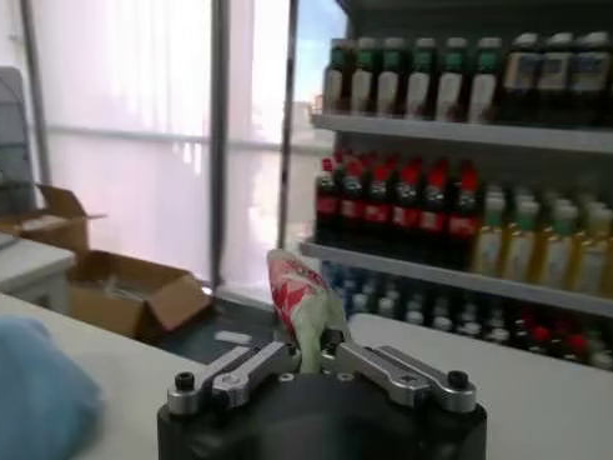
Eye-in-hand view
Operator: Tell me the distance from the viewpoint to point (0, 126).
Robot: 2.28m
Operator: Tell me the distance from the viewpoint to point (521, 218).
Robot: 1.01m
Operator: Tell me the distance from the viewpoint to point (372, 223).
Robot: 1.13m
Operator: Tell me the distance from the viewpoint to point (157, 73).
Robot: 2.02m
